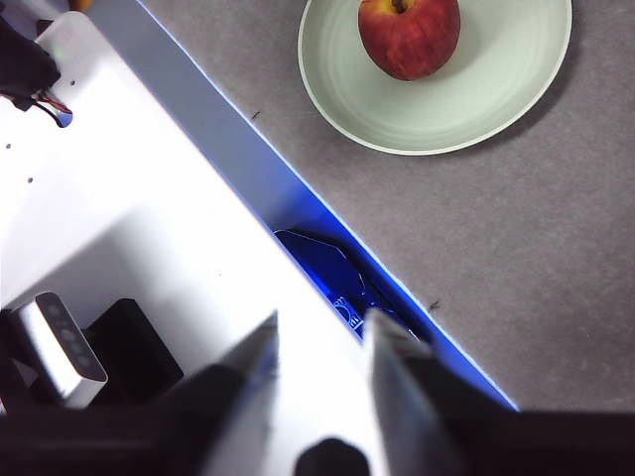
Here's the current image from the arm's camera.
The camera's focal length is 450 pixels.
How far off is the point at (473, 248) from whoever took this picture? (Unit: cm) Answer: 32.8cm.
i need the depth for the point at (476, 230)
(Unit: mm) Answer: 329mm.
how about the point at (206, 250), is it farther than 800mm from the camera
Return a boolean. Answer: False
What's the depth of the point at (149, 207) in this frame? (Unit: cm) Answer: 40.0cm.
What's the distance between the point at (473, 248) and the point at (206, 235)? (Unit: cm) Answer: 21.6cm.
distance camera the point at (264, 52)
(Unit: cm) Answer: 39.9cm.
